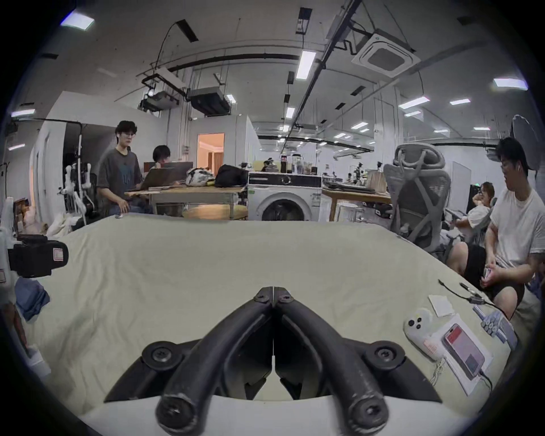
What is the distance between the camera and the spot at (302, 117)? Answer in a sentence.

I'd say 7.30 metres.

What is the distance between the camera and the spot at (215, 242)? Answer in a sentence.

I'd say 0.62 metres.

What is the distance between the camera and the spot at (154, 219)? Answer in a sentence.

I'd say 0.85 metres.

What is the distance between the camera and the spot at (184, 132)? Answer in a sentence.

I'd say 4.96 metres.

What is the distance between the camera and the spot at (259, 130)? Answer in a sentence.

I'd say 7.48 metres.

What is the distance between the camera and the spot at (270, 91)? Answer in a sentence.

I'd say 6.07 metres.

